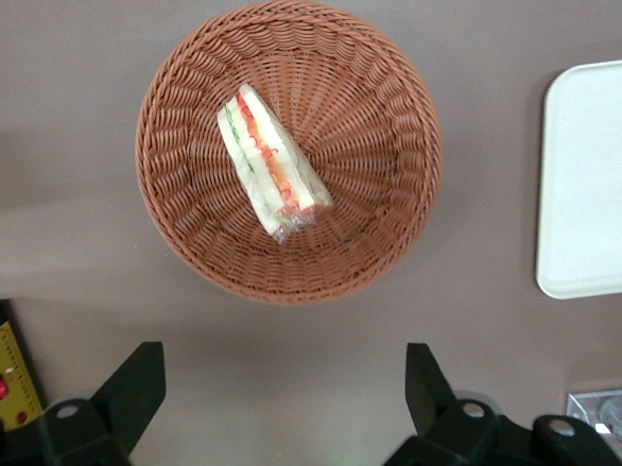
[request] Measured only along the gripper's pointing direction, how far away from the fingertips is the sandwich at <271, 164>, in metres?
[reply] Only counting the approach direction, the sandwich at <271, 164> is forward of the fingertip plane by 0.199 metres.
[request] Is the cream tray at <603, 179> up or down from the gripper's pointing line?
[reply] To aim directly at the cream tray at <603, 179>, the end effector must shift, in its own frame, up.
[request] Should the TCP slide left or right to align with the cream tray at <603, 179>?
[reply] Relative to the gripper, the cream tray at <603, 179> is on the right.
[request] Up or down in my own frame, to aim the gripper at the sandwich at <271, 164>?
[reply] In the gripper frame, pointing straight at the sandwich at <271, 164> requires the gripper to move up.
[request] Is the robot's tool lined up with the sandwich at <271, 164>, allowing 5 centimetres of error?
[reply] no
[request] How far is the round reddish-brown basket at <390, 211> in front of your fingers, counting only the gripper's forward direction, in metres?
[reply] In the pointing direction, the distance still to close between the jaws and the round reddish-brown basket at <390, 211> is 0.282 metres.
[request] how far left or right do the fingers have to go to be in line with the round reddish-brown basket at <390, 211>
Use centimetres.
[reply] To line the gripper up with the round reddish-brown basket at <390, 211>, it needs to move 8.9 centimetres to the right.
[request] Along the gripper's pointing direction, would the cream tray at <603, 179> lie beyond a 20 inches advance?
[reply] no
